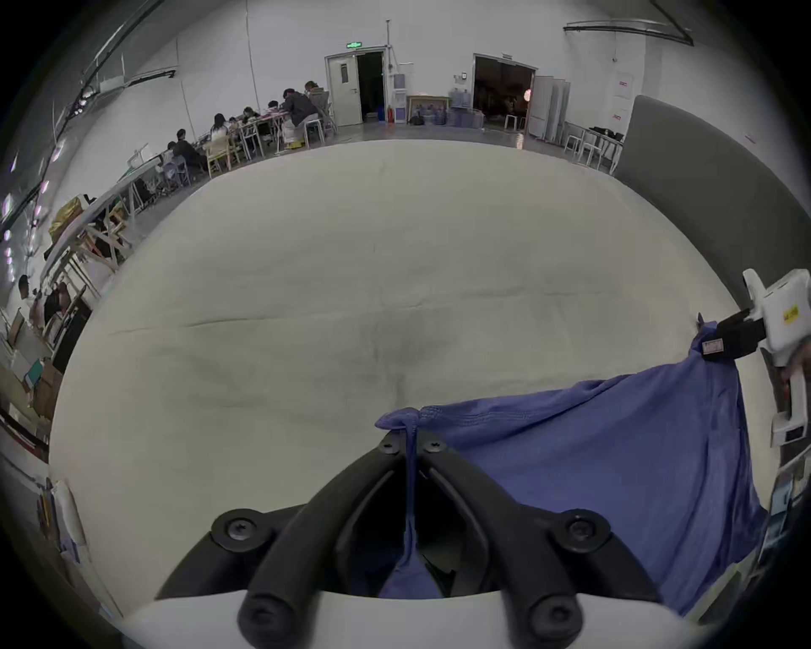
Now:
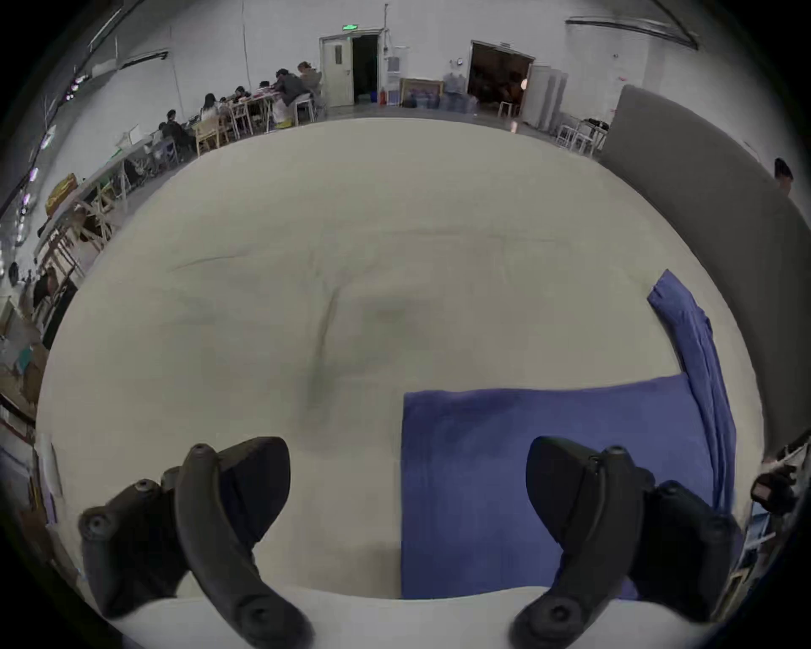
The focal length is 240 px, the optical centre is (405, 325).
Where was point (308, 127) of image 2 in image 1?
[320, 150]
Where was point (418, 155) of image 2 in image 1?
[440, 183]
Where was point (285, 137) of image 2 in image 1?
[297, 160]
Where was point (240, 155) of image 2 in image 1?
[252, 180]
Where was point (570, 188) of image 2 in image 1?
[590, 211]
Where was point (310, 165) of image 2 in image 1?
[327, 196]
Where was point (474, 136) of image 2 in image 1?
[489, 156]
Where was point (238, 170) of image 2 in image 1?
[248, 198]
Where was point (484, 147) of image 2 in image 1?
[502, 169]
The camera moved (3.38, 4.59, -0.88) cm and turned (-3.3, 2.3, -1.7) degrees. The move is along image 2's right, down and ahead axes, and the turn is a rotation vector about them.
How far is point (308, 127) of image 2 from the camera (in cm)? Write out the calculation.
Same point in image 1: (320, 150)
Lens distortion: too large to triangulate
Estimated depth: about 64.4 cm
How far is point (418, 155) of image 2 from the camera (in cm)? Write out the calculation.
Same point in image 1: (440, 183)
Lens distortion: too large to triangulate
Estimated depth: about 41.8 cm
